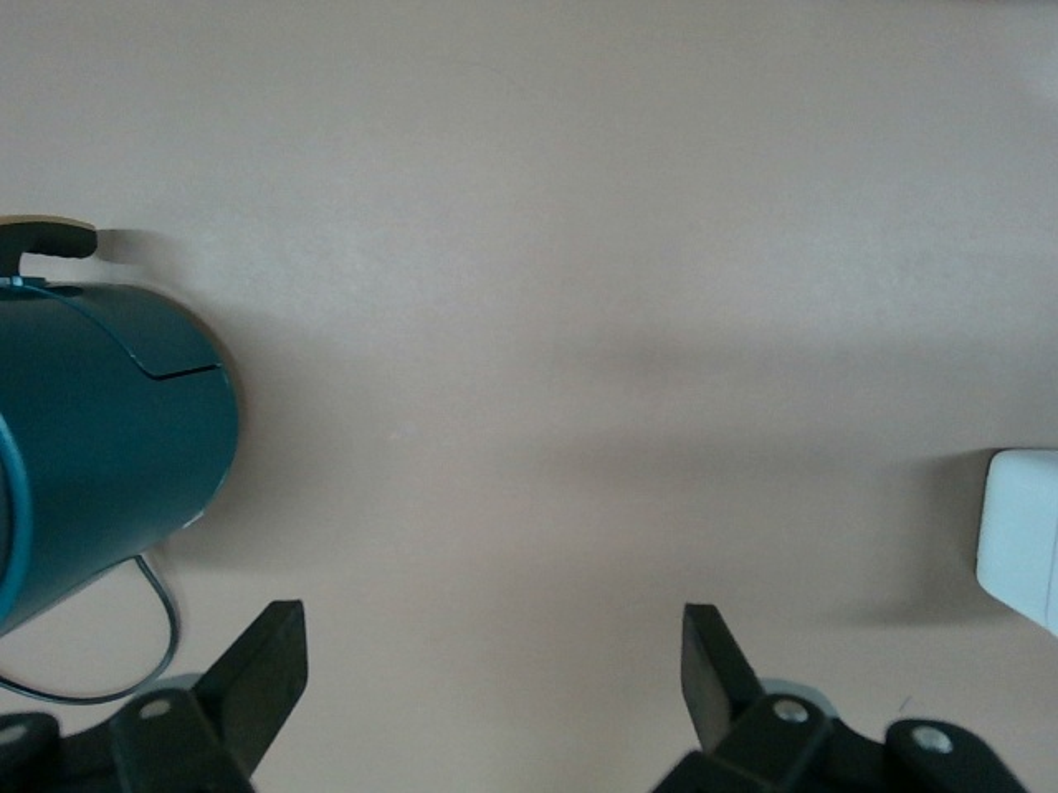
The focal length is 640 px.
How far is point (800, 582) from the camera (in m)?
0.615
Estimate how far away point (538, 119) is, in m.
0.549
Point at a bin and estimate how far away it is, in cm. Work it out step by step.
Pixel: (1024, 539)
Edges: (1016, 450), (1016, 610)
Size in the image = 610 − 450 = 160 px
True size ≈ 14.2 cm
Depth = focal length × true size / size in the image = 640 × 14.2 / 160 = 56.8 cm
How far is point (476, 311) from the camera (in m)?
0.571
